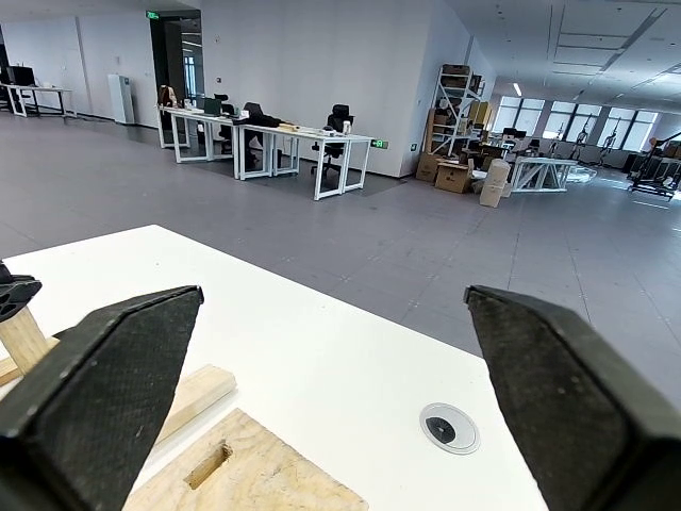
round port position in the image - (447,427)
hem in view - N
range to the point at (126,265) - 53.2 cm
